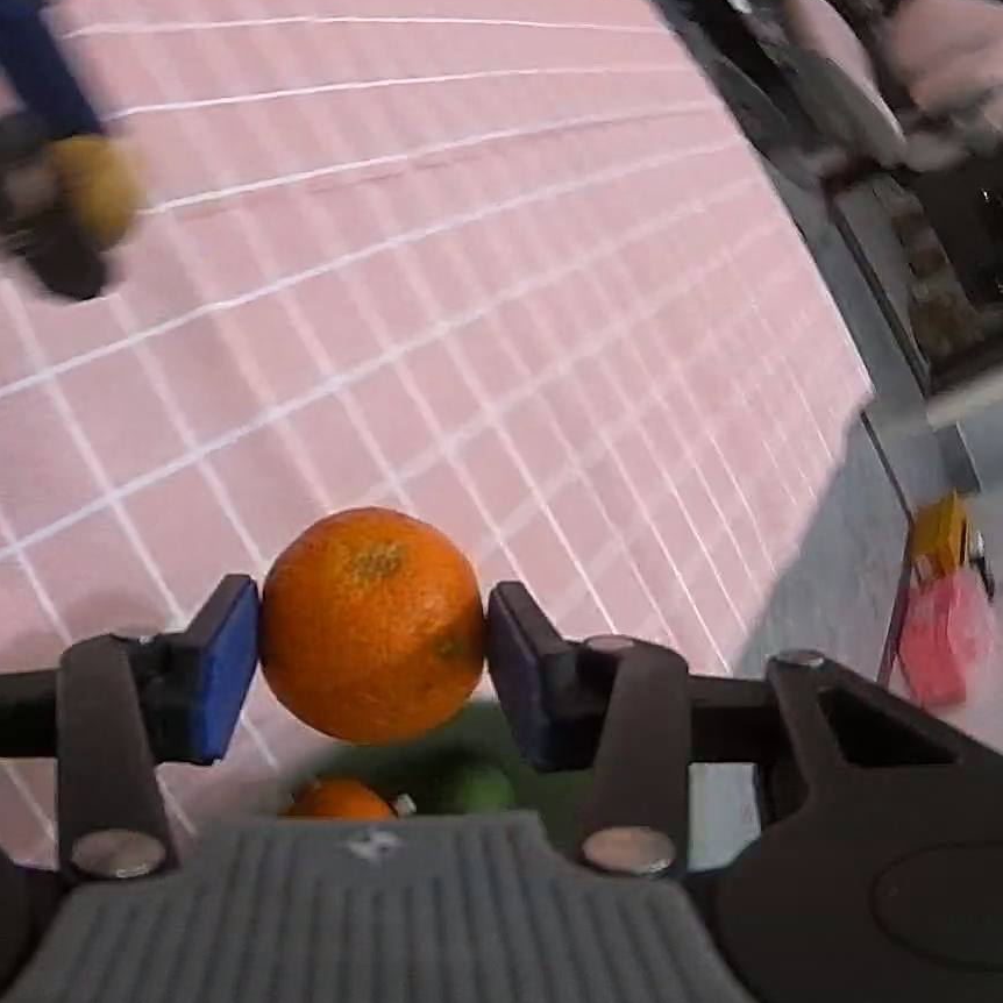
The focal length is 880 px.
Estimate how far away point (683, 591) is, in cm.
49.2
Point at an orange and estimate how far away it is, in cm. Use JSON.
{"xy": [372, 617], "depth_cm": 13.1}
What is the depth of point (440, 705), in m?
0.13
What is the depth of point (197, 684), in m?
0.10
